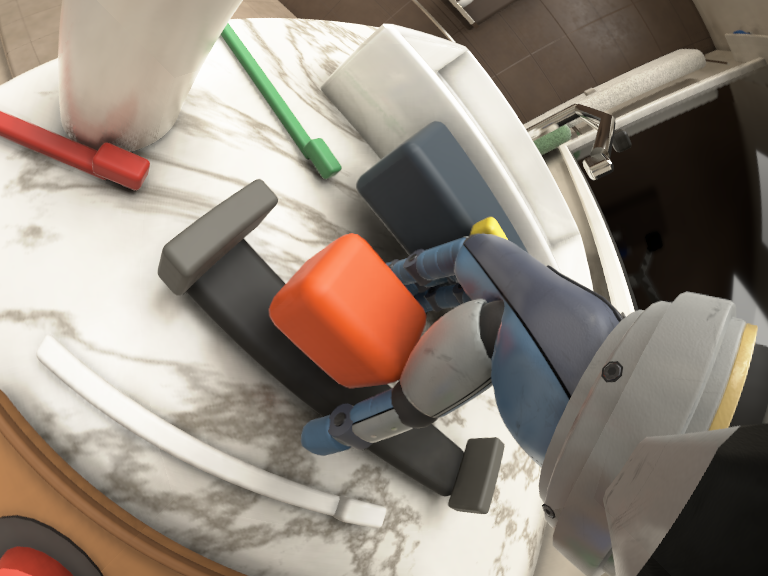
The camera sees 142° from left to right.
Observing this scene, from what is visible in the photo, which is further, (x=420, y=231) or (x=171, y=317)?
(x=420, y=231)

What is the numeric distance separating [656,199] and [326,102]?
0.790m

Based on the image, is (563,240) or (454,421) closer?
(454,421)

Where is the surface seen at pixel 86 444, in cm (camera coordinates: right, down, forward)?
(-11.8, 6.2, 7.1)

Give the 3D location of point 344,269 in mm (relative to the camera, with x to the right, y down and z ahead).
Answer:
(-12, -6, 94)

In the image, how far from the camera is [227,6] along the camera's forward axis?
0.243 feet

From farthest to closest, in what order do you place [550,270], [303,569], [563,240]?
[563,240]
[303,569]
[550,270]

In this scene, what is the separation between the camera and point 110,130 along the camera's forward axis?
0.091 m

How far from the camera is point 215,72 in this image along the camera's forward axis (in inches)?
6.51

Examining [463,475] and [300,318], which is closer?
[300,318]

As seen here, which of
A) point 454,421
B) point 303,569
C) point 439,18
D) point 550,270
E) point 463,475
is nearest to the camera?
point 550,270

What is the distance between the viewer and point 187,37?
0.243ft

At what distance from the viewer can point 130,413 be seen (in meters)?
0.085

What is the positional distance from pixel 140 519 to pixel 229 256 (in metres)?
0.126

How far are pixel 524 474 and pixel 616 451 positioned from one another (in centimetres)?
35.6

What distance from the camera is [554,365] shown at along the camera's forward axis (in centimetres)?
5.5

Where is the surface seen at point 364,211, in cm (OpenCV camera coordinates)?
(-1.5, -5.9, 23.4)

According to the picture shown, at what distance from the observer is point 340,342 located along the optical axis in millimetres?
93

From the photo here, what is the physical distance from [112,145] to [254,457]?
0.164m

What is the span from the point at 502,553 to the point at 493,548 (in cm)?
2.7

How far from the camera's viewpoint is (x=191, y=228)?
93mm

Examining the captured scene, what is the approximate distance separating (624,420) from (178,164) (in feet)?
0.656

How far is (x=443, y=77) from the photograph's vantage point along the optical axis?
21.38 inches
